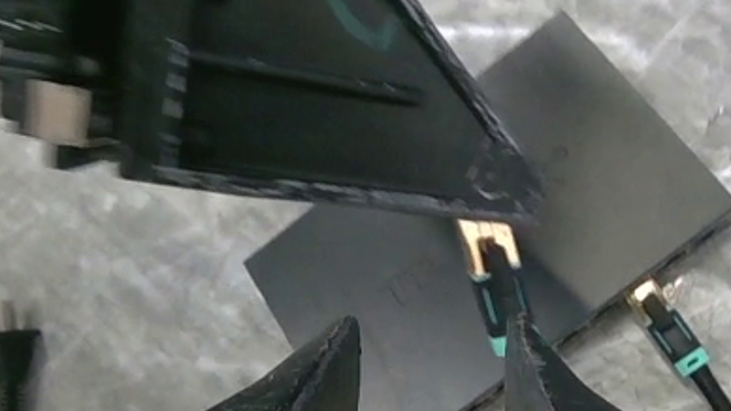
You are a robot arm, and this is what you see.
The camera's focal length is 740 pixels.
If this photo were rotated 90 degrees counterclockwise, would the plug at x=490, y=270 end up nearer the top or bottom?
=> Top.
If you kept only the pixel columns with index below width / 2, would the plug at x=490, y=270 still be visible?
=> No.
If this image is rotated 90 degrees counterclockwise, would the switch at x=592, y=204 end up above or below the gripper?
=> Above.
From the wrist camera's view, if the gripper slides left, is it moving away from or toward the switch at x=592, y=204?
=> Away from.
